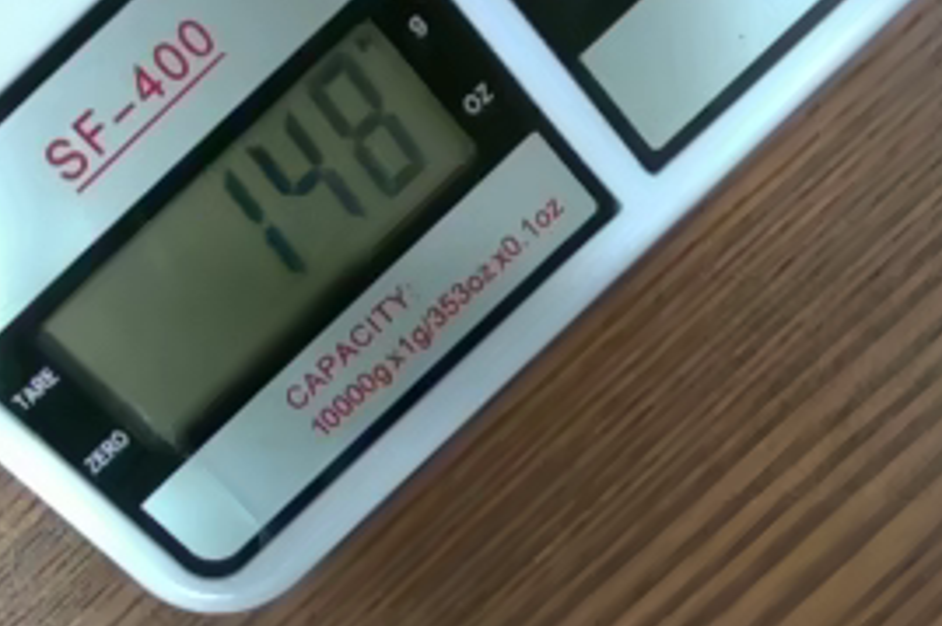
A grasp on the display @ (309, 194) requires a jaw opening of about 19 mm.
The scale @ (208, 120) is at a depth of 125 mm.
Lengthwise, the display @ (309, 194) comes in at around 50 mm.
